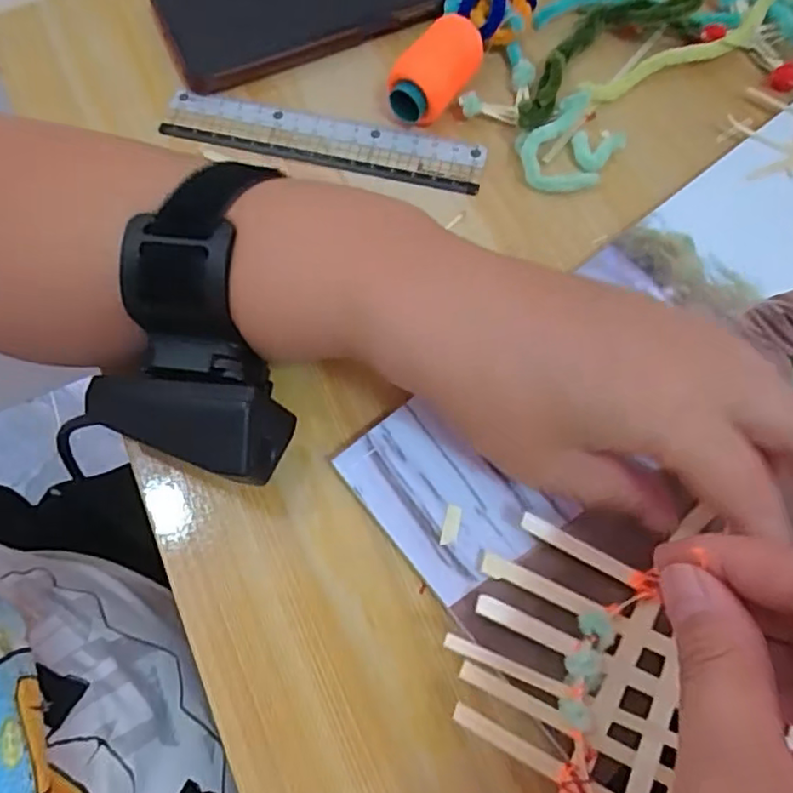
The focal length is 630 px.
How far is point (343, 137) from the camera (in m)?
0.304
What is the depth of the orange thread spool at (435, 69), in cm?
30.1
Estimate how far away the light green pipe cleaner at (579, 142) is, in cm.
29.3
